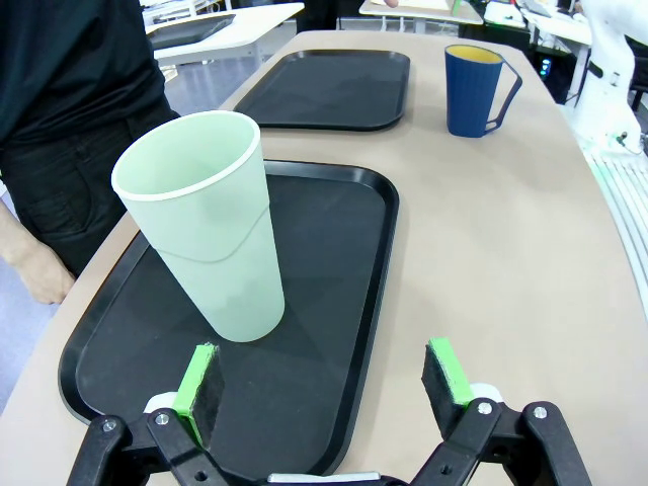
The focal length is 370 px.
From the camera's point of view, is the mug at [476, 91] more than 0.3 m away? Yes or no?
yes
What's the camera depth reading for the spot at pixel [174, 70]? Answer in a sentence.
The estimated depth of the spot at pixel [174, 70] from the camera is 3.074 m.
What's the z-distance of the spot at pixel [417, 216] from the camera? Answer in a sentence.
The z-distance from the camera to the spot at pixel [417, 216] is 0.369 m.
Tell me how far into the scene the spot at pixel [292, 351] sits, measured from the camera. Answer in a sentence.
The spot at pixel [292, 351] has a depth from the camera of 0.276 m.
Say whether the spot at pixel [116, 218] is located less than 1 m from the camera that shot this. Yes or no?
yes
